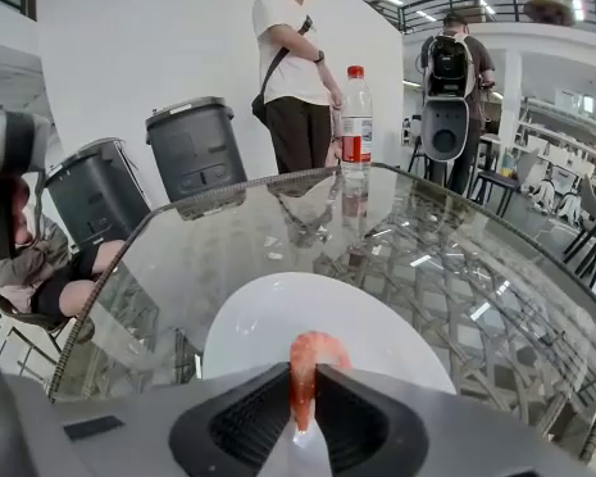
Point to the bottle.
<355, 105>
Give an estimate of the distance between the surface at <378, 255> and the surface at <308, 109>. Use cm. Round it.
92 cm
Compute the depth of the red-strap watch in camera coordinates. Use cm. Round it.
not in view
